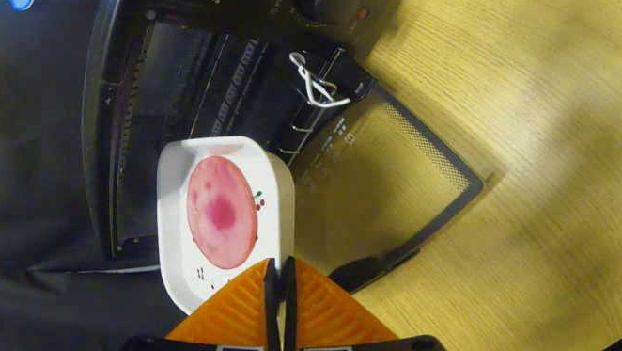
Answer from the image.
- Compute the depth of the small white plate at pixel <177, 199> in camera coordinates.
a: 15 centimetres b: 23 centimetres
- b
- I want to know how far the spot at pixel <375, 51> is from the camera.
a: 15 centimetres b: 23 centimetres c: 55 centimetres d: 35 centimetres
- b
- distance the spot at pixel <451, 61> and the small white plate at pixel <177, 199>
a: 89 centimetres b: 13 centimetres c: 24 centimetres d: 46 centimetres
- c
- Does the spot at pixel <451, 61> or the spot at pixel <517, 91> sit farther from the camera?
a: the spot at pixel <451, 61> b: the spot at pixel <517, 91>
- a
